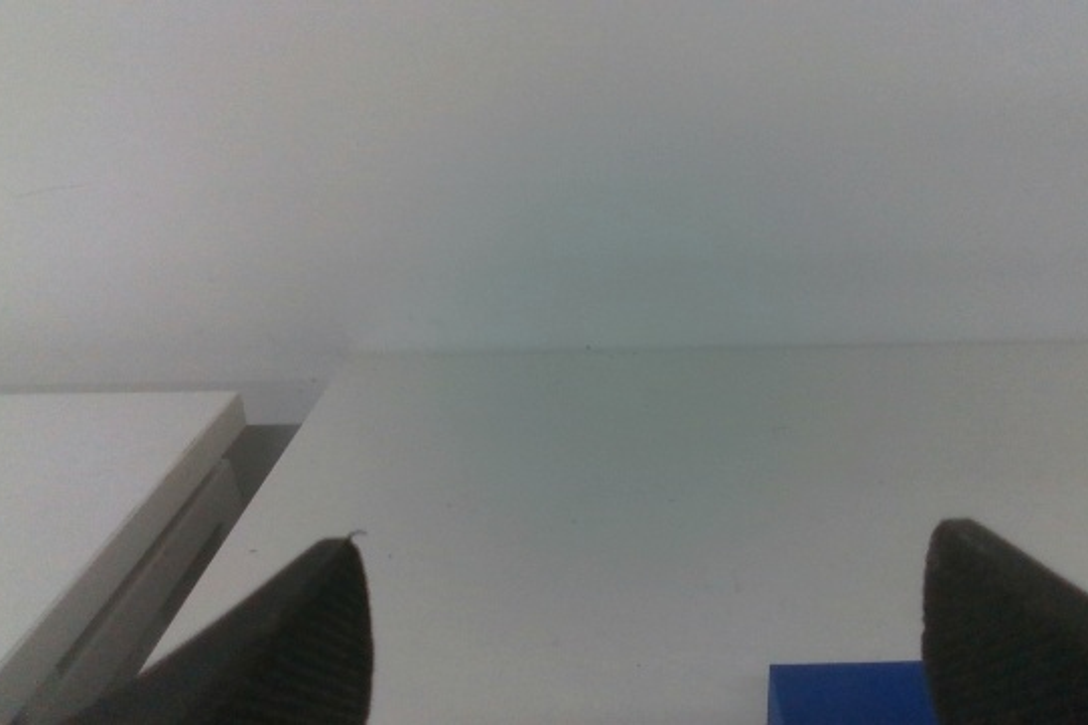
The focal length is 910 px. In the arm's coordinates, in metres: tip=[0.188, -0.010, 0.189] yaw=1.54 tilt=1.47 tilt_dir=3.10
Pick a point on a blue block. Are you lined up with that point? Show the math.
Blue block: pixel (873, 693)
Going straight down, the gripper lands: below the image
Offset right in the image ≈ 0.082 m
Offset up in the image ≈ 0.125 m
Image right, in the arm's axes = (cos(yaw), sin(yaw)) = (cos(1.54), sin(1.54)) = (0.031, 1.000)
Image up, in the arm's axes = (-sin(yaw), cos(yaw)) = (-1.000, 0.031)
Move = offset right * image right + offset up * image up = 0.082 * (0.031, 1.000) + 0.125 * (-1.000, 0.031) = (-0.122, 0.086) m
New position = tip + move = (0.188, -0.010) + (-0.122, 0.086) = (0.066, 0.076) m
Length of the move = sqrt((-0.122)^2 + 0.086^2) = 0.149 m
Lined up (within 0.02 m)? 0.149 >= 0.02, so no
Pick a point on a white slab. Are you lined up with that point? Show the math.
White slab: pixel (645, 516)
Going straight down, the gripper lands: below the image
Offset right in the image ≈ 0.016 m
Offset up in the image ≈ 0.292 m
Image right, in the arm's axes = (cos(yaw), sin(yaw)) = (cos(1.54), sin(1.54)) = (0.031, 1.000)
Image up, in the arm's axes = (-sin(yaw), cos(yaw)) = (-1.000, 0.031)
Move = offset right * image right + offset up * image up = 0.016 * (0.031, 1.000) + 0.292 * (-1.000, 0.031) = (-0.292, 0.025) m
New position = tip + move = (0.188, -0.010) + (-0.292, 0.025) = (-0.104, 0.015) m
Length of the move = sqrt((-0.292)^2 + 0.025^2) = 0.293 m
Lined up (within 0.02 m)? 0.293 >= 0.02, so no
